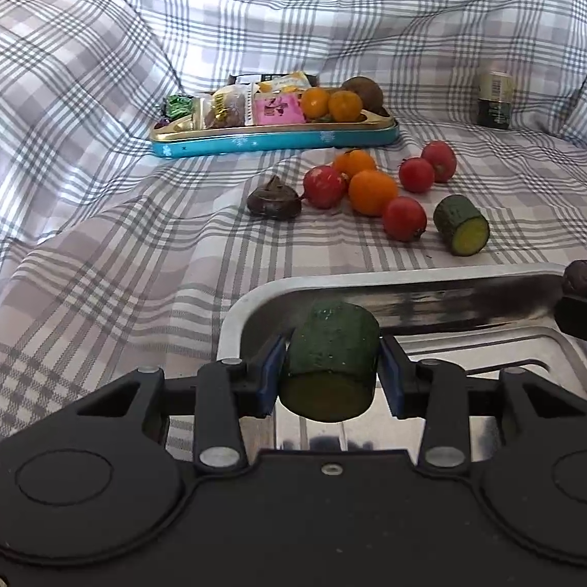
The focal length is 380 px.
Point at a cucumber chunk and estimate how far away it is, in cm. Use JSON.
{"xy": [330, 364], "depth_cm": 11.9}
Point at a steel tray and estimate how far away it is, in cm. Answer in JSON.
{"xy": [248, 310], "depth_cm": 21.0}
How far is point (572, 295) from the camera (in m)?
0.156
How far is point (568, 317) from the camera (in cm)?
15.4
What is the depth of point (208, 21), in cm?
47.3
